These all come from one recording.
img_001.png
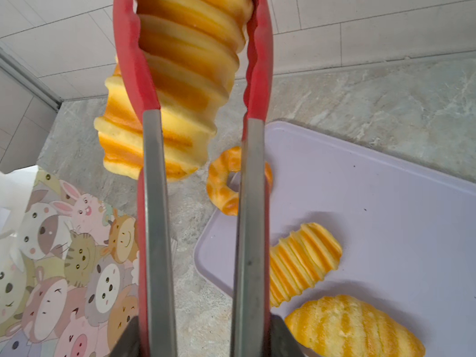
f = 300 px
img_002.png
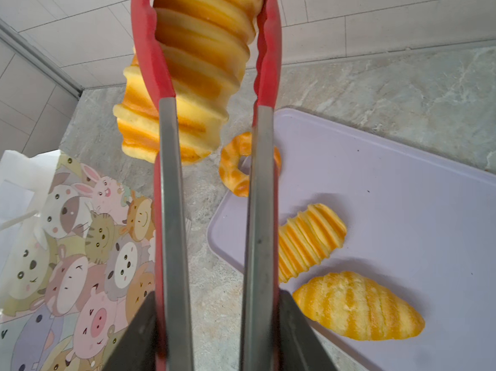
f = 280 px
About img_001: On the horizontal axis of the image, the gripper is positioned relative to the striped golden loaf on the left.
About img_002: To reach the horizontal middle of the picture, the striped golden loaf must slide left.
